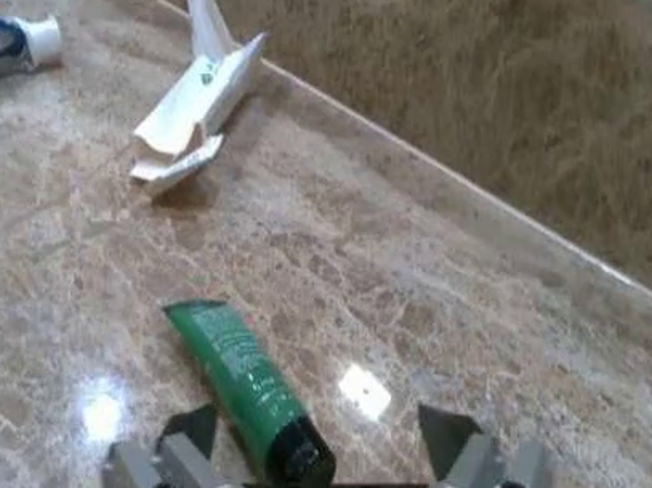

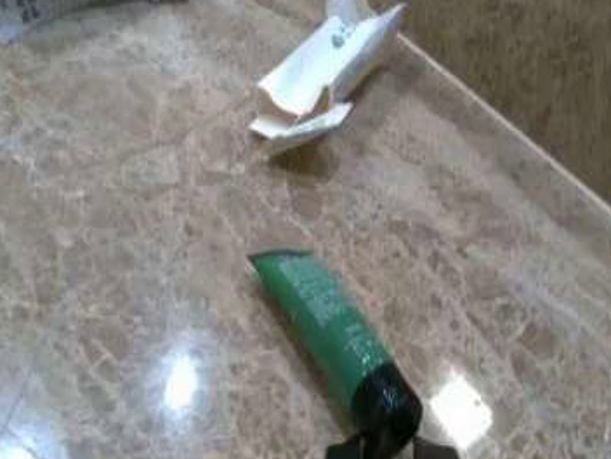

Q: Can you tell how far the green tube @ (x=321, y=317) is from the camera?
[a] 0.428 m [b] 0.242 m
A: [b]
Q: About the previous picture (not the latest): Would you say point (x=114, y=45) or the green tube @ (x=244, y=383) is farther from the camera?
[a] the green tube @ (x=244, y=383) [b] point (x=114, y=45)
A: [b]
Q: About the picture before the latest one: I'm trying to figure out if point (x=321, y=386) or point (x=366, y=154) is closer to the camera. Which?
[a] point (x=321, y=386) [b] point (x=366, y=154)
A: [a]
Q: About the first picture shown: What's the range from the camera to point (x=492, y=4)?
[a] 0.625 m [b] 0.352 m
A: [b]
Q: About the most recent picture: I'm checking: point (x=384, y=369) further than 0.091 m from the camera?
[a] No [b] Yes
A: [b]
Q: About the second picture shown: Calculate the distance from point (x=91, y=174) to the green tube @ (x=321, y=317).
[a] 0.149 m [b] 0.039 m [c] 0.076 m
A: [a]
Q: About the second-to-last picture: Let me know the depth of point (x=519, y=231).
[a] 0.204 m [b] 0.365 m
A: [b]
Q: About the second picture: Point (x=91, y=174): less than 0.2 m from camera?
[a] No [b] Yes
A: [a]
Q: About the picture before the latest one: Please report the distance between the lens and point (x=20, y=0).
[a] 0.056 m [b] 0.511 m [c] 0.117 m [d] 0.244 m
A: [b]
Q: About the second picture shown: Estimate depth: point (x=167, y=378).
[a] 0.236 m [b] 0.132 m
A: [a]
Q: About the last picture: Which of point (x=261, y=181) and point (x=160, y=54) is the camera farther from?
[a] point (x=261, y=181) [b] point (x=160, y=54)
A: [b]
